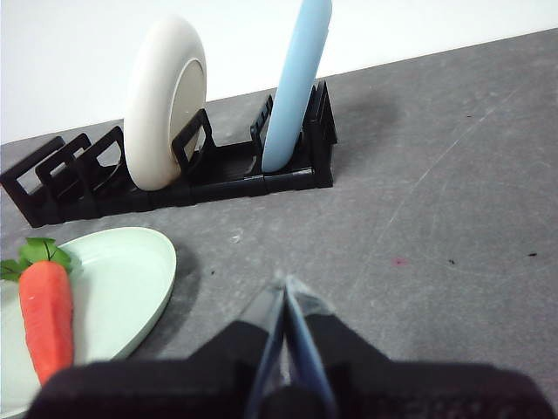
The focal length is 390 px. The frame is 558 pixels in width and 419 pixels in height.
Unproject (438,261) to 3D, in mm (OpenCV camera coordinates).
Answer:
(111, 39, 288)

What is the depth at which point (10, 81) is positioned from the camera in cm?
83.2

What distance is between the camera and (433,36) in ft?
2.170

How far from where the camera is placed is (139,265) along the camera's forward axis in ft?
1.223

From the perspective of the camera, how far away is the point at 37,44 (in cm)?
77.9

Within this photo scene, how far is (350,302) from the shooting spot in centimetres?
27.9

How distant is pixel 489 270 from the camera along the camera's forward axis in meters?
0.270

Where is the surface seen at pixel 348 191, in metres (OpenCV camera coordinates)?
(0.063, -0.017, 0.396)

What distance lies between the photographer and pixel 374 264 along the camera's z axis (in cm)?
30.4

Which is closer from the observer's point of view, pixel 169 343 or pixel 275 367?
pixel 275 367

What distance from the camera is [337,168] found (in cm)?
44.1

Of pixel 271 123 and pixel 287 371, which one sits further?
pixel 271 123

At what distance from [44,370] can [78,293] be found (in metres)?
0.108

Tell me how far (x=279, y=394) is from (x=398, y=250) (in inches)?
9.82

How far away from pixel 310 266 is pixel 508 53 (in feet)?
1.635

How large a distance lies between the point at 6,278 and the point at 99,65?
551 millimetres

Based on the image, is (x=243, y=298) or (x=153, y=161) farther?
(x=153, y=161)
